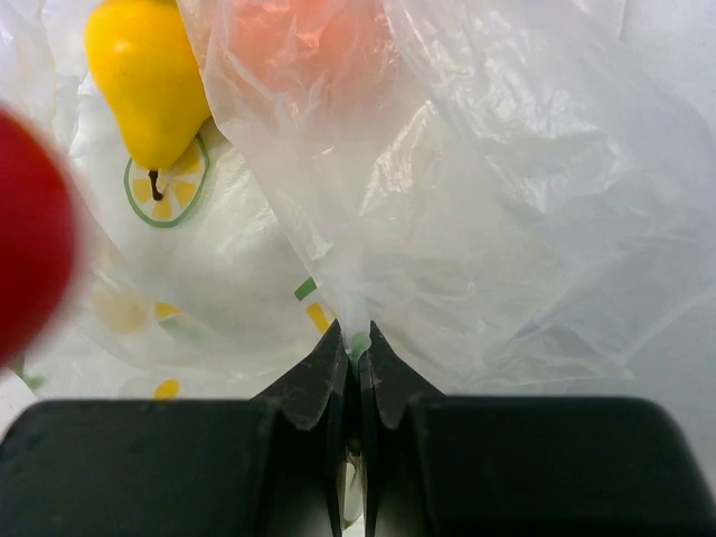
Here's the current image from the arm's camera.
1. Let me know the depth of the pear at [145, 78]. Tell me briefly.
I'd estimate 215 mm.
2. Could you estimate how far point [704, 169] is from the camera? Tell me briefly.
164 mm or so.
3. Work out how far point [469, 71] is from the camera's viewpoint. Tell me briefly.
Roughly 203 mm from the viewpoint.
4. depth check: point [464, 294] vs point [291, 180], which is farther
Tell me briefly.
I'd go with point [291, 180].
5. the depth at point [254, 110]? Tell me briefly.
That's 230 mm.
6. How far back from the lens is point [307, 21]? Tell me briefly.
I'd say 221 mm.
